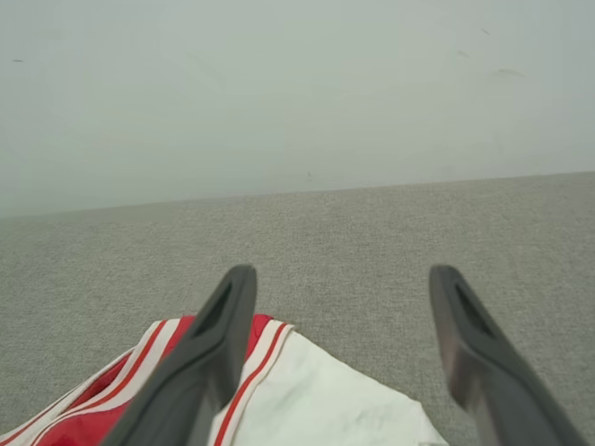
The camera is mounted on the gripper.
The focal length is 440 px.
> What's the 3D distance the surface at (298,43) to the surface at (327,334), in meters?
0.406 m.
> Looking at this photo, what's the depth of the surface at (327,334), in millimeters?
289 mm.
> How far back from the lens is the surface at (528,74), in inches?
21.0 in.
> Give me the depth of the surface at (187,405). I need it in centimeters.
7.2 cm.
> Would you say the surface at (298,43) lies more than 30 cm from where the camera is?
Yes.
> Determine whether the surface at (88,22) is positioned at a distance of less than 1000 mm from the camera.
Yes.
